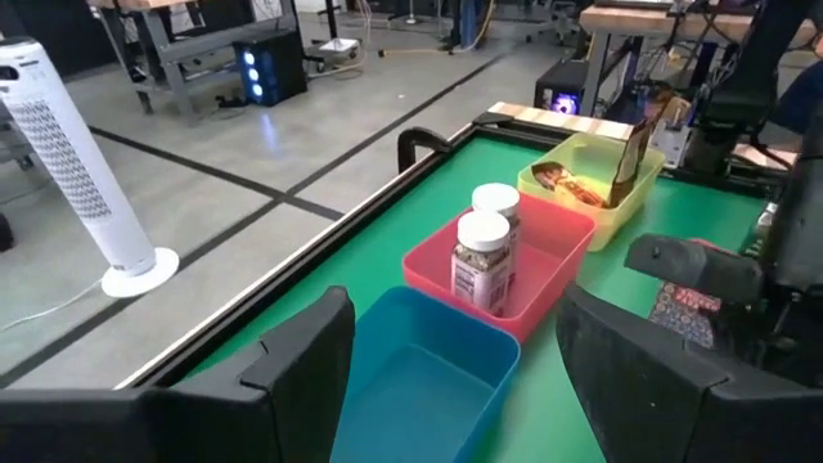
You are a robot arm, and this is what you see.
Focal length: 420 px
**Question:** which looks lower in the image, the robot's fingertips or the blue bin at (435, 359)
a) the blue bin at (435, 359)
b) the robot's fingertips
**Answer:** a) the blue bin at (435, 359)

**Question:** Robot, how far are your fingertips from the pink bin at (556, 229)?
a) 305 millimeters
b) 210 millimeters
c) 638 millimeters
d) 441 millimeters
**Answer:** d) 441 millimeters

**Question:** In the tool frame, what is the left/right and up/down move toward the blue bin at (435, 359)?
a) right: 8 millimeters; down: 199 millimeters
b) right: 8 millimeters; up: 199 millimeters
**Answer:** a) right: 8 millimeters; down: 199 millimeters

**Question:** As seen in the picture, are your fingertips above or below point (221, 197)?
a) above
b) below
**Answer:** b) below

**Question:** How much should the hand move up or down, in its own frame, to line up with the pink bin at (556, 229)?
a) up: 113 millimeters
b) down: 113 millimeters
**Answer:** b) down: 113 millimeters

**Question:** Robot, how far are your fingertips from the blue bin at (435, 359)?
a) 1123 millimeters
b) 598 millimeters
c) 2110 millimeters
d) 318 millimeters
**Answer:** d) 318 millimeters

